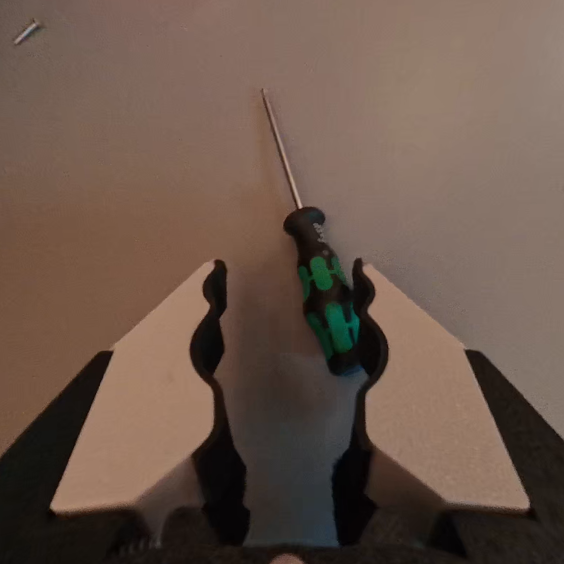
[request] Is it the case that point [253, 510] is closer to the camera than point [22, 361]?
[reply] Yes
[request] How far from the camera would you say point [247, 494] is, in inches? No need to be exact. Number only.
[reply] 6
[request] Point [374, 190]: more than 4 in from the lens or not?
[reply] Yes
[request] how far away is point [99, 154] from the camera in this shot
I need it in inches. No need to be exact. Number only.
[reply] 8
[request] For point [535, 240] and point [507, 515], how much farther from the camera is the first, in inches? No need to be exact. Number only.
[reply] 4
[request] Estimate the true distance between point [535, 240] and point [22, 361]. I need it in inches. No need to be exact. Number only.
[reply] 9
